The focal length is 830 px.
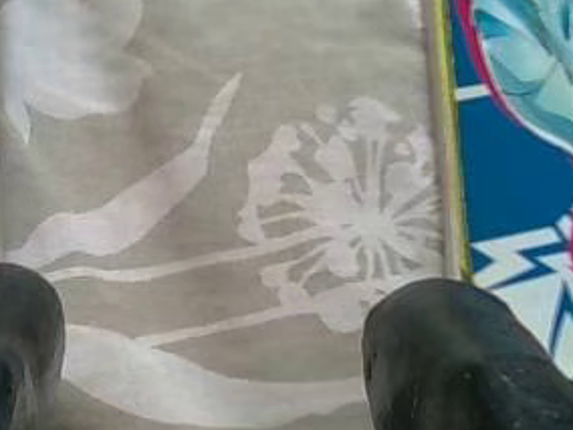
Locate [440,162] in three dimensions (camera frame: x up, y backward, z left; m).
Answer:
(0.012, -0.207, -0.036)

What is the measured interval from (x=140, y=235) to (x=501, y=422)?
0.131m

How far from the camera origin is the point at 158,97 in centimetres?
20.2

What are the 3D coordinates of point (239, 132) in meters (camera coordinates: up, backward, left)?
(0.020, -0.203, 0.012)

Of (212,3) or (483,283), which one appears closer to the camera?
(483,283)

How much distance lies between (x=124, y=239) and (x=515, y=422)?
0.433 feet

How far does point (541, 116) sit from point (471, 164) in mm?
23

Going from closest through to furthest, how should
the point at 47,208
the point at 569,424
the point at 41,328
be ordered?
1. the point at 569,424
2. the point at 41,328
3. the point at 47,208

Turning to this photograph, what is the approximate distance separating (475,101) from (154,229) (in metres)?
0.082

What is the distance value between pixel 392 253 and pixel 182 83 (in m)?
0.066

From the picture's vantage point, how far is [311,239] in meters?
0.196

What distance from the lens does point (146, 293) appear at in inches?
7.22

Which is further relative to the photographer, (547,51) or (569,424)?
(547,51)

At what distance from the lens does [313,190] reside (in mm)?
200

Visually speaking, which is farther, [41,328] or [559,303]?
[559,303]

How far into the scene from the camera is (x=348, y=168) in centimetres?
20.4

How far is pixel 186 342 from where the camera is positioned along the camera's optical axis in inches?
7.14

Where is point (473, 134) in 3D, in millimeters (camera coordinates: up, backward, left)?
(19, -202, -43)

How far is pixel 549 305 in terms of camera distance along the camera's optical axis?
0.617ft

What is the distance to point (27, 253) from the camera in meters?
0.177

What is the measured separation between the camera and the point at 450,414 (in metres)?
0.077

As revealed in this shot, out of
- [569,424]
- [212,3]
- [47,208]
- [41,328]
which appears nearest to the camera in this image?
[569,424]

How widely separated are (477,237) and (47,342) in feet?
0.389
